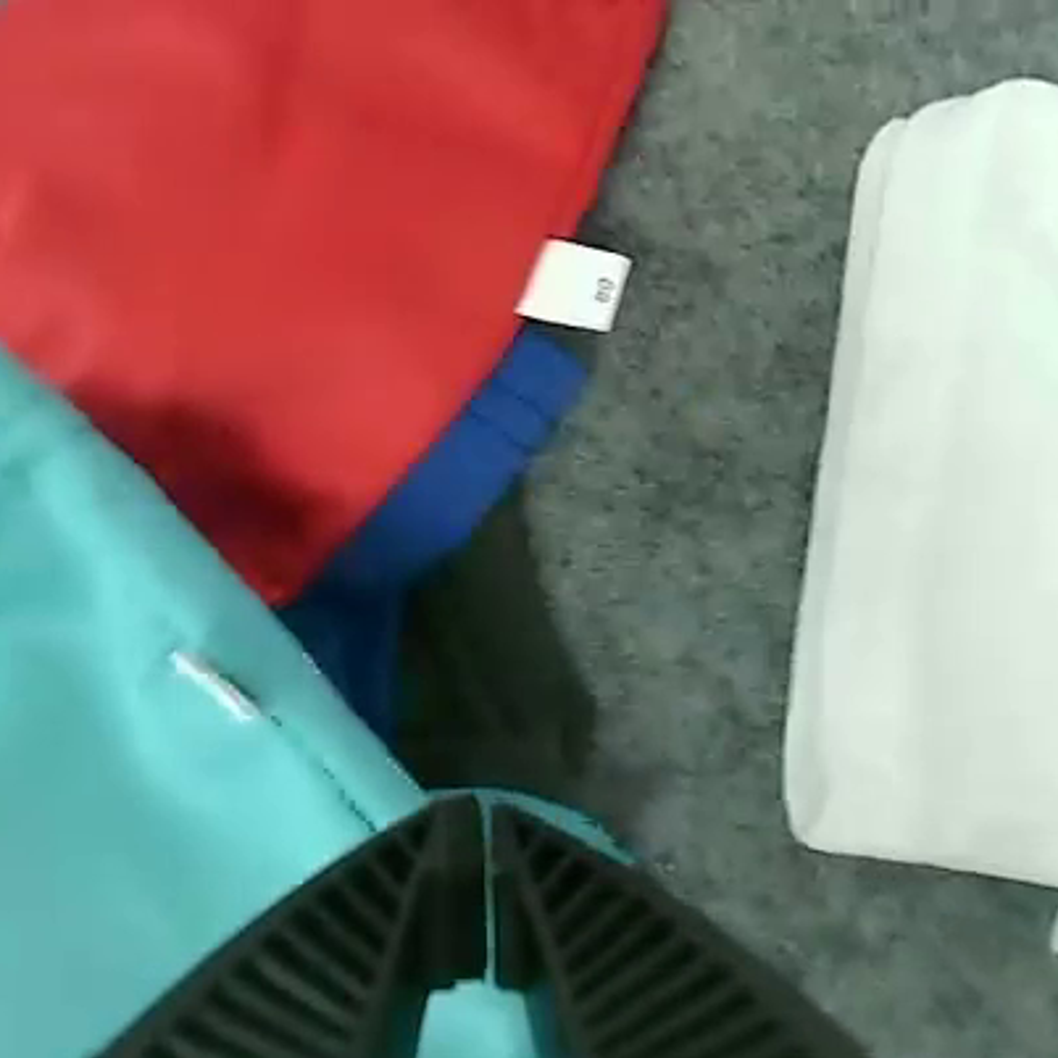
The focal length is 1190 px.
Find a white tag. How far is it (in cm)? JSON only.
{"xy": [575, 288], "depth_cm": 19.9}
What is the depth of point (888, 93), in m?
0.203
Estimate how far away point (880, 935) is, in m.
0.205
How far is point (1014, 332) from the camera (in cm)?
20.2
